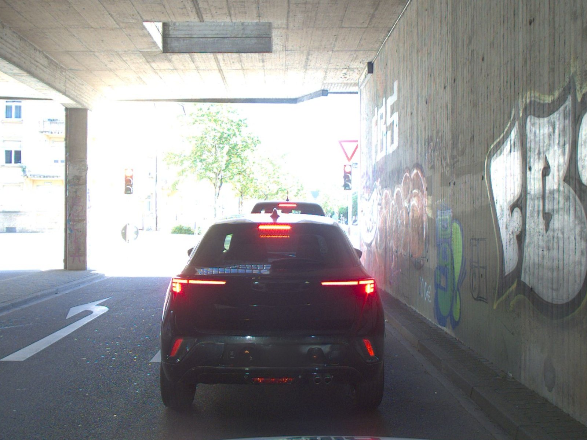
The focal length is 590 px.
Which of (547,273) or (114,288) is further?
(114,288)

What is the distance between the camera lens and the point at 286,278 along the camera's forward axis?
428 centimetres

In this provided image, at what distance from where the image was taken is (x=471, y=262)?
679cm

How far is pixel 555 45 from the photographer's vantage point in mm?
4712

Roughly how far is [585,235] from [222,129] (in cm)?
5324

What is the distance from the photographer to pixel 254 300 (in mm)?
4296

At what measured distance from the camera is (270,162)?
7848 cm

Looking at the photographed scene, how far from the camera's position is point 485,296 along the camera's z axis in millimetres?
6281

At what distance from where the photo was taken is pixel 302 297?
4.23 m

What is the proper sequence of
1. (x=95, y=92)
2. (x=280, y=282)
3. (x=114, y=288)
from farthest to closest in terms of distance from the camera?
1. (x=95, y=92)
2. (x=114, y=288)
3. (x=280, y=282)

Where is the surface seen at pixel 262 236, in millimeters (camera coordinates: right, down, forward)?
(-247, 124, 4729)

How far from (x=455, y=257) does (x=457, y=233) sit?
305mm

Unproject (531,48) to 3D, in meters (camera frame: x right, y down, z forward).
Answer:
(2.11, -1.45, 5.21)

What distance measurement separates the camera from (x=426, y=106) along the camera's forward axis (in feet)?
29.0

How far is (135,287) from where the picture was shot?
1275 centimetres

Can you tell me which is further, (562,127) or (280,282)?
(562,127)

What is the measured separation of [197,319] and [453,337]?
12.9ft

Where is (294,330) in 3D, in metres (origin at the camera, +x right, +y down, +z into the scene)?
(0.01, 0.76, 4.28)

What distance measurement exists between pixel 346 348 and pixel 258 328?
67 cm

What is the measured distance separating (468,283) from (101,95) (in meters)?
12.7

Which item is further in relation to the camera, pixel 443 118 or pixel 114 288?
pixel 114 288

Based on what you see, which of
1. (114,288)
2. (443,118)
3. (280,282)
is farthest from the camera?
(114,288)

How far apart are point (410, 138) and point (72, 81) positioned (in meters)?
8.57
